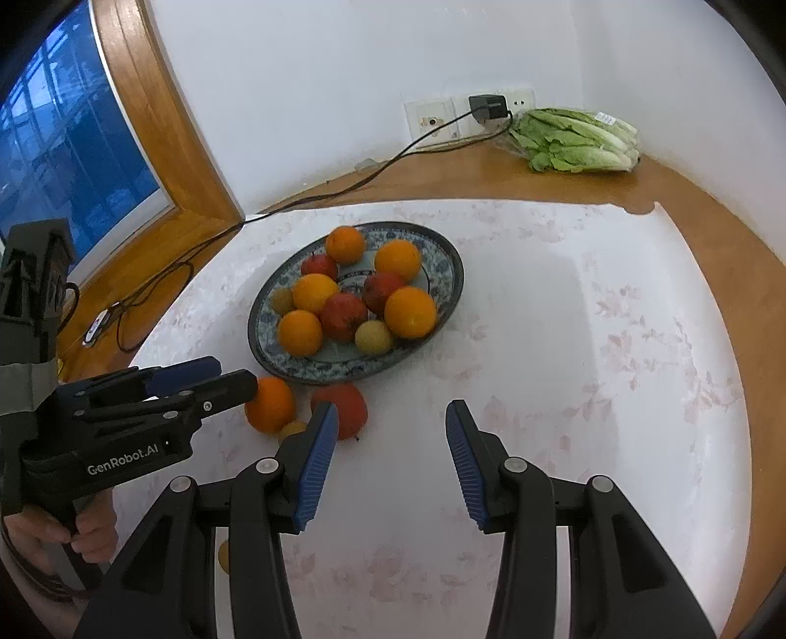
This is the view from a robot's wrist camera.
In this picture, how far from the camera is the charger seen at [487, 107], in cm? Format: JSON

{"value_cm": 36.8}

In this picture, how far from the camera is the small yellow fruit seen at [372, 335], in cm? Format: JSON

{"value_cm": 18.1}

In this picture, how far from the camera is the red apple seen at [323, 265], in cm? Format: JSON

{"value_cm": 23.7}

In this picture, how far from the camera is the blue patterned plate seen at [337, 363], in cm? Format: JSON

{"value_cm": 19.9}

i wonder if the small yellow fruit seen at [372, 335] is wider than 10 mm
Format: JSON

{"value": true}

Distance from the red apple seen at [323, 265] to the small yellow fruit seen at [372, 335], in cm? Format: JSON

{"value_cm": 9.1}

